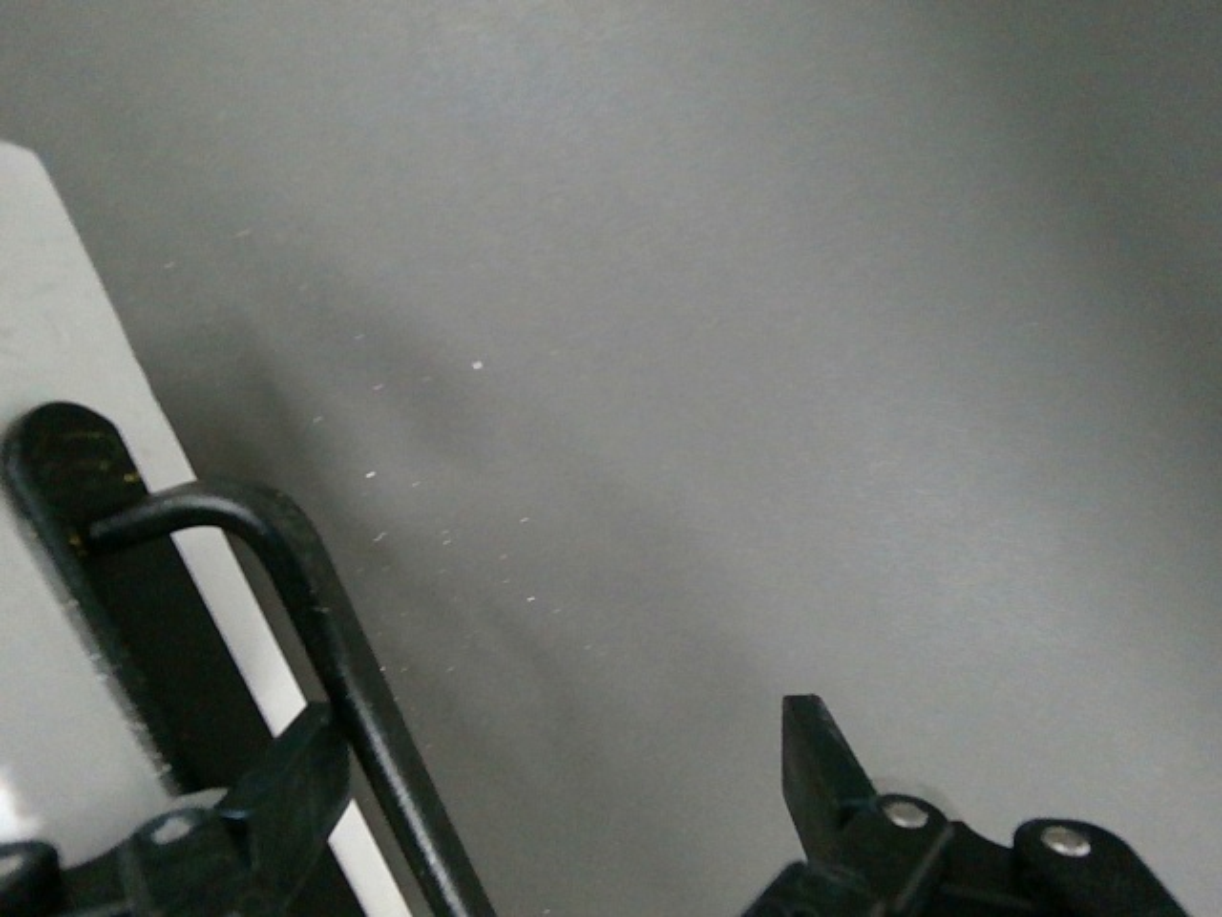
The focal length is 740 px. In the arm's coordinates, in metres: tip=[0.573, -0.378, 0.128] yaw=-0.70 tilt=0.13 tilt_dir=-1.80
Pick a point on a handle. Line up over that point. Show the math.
Handle: at (327, 619)
Going straight down, the gripper lands at: (571, 551)
Gap right in the picture ~ -0.041 m
Gap up in the picture ~ 0.041 m (as if seen from straight overhead; perspective puts the point's pixel below the landing spot)
Picture right, in the arm's axes = (cos(yaw), sin(yaw)) = (cos(-0.70), sin(-0.70)) = (0.765, -0.644)
Picture up, in the arm's axes = (-sin(yaw), cos(yaw)) = (0.644, 0.765)
Move = gap right * picture right + gap up * picture up = -0.041 * (0.765, -0.644) + 0.041 * (0.644, 0.765) = (-0.005, 0.058) m
Target = tip + move = (0.573, -0.378) + (-0.005, 0.058) = (0.568, -0.320) m
Length of the move = sqrt((-0.005)**2 + 0.058**2) = 0.058 m
Lined up before the move (within 0.02 m)? 0.058 >= 0.02, so no
